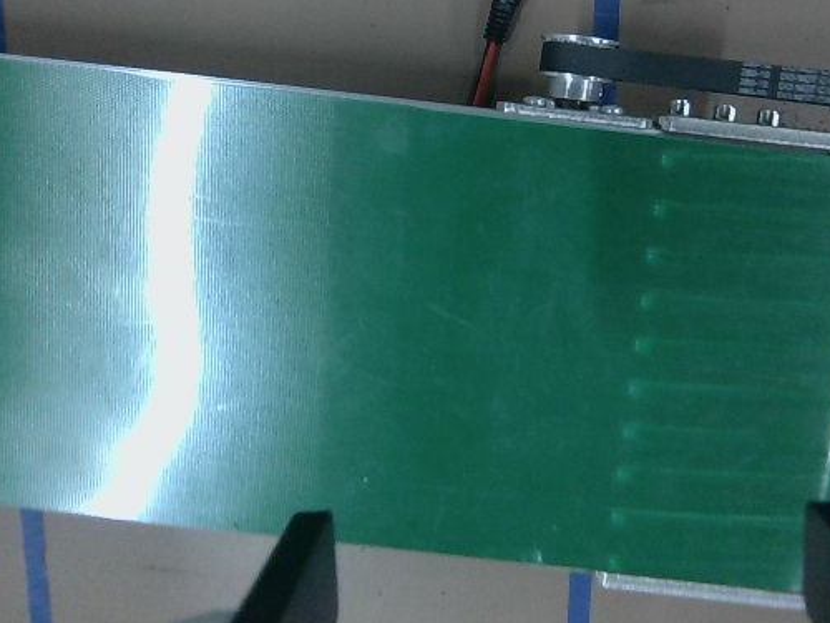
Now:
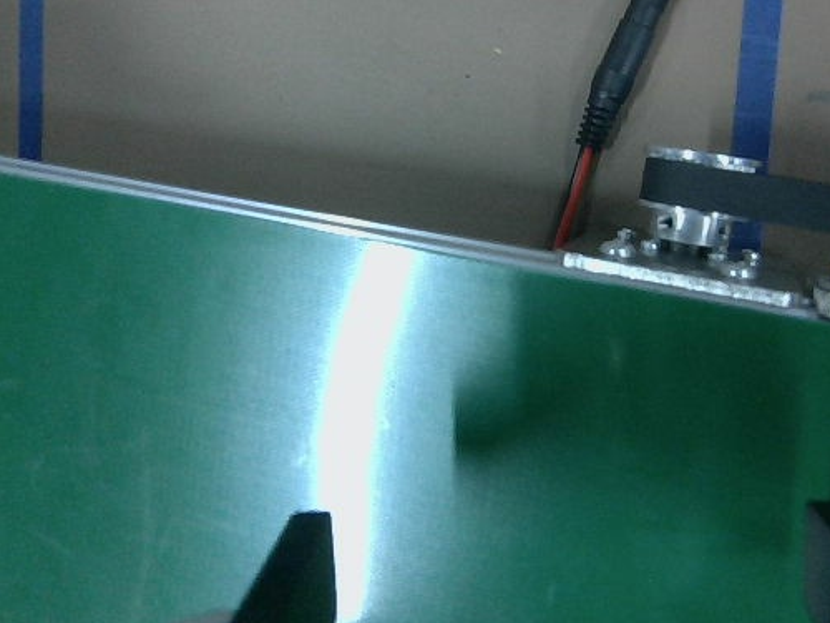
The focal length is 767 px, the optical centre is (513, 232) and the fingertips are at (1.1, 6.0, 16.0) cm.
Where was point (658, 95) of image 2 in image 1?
[540, 1]
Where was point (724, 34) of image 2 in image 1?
out of view
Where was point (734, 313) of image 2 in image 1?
[611, 134]
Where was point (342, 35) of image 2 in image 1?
out of view
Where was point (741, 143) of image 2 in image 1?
[598, 34]
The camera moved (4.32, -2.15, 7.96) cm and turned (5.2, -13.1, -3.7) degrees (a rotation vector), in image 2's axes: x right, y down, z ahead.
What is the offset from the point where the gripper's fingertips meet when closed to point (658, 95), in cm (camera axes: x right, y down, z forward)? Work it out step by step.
In image 1: (540, 1)
Lens distortion: small
Without the rotation = (540, 1) rotated by (-5.2, 13.1, 3.7) degrees = (731, 76)
Parallax in x = 731 - 658 = 73 px
Pixels from centre = 731 - 513 = 218 px
Depth = (focal length × move right - pixels from centre × move ahead) / parallax = (767 × 4.32 - 218 × 7.96) / 73 = (3313.44 - 1735.28) / 73 = 1578.16 / 73 = 21.6 cm
Right of the camera = (x - centre x) × depth / focal length = (658 - 513) × 21.6 / 767 = 4.1 cm
Down from the camera = (y - centre y) × depth / focal length = (95 - 232) × 21.6 / 767 = -3.9 cm
From the fingertips = (right, down, depth) - fingertips = (4.1, -3.9, 21.6) - (1.1, 6.0, 16.0) = (3.0, -9.9, 5.6) cm
Between the fingers? no
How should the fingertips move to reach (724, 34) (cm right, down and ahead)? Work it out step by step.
In image 1: out of view, so can't triangulate
Estimated depth ≈ 21.1 cm
Right of the camera = (x - centre x) × depth / focal length = (724 - 513) × 21.1 / 767 = 5.8 cm
Down from the camera = (y - centre y) × depth / focal length = (34 - 232) × 21.1 / 767 = -5.4 cm
From the fingertips = (right, down, depth) - fingertips = (5.8, -5.4, 21.1) - (1.1, 6.0, 16.0) = (4.7, -11.4, 5.1) cm
Between the fingers? no
